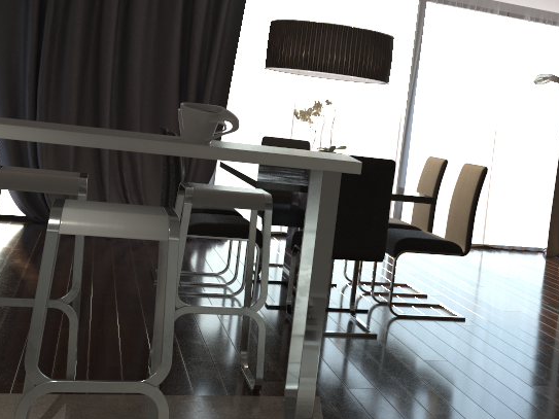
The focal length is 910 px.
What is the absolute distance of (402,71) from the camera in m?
8.83

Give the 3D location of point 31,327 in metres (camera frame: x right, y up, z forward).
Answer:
(-0.65, -0.31, 2.60)

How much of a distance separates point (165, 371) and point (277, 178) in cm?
281

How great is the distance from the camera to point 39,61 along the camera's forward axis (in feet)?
25.8

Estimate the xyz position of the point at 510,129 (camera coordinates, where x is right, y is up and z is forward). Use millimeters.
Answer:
(2391, 829, 9214)

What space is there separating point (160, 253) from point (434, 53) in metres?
6.43

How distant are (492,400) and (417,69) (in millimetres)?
5492

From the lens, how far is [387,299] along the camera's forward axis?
6.07m

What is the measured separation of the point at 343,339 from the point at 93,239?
10.5 feet

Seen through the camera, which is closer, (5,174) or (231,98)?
(5,174)

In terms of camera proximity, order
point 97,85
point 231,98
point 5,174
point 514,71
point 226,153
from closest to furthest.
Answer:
point 226,153 < point 5,174 < point 97,85 < point 231,98 < point 514,71

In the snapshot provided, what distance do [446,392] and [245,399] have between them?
910mm

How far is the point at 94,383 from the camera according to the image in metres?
2.63

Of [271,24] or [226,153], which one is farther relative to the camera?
[271,24]

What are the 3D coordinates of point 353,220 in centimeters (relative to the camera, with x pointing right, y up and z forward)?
(39, -6, 485)

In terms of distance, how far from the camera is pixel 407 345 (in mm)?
4818

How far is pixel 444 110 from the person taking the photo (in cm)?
904

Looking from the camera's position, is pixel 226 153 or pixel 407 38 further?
pixel 407 38

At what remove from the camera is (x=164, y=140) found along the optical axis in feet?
9.88

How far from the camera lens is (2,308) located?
4.92 m

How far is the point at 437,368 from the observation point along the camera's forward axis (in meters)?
4.40

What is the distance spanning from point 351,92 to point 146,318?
14.3ft

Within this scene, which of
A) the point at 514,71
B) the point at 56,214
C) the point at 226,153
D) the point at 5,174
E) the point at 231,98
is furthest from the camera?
the point at 514,71
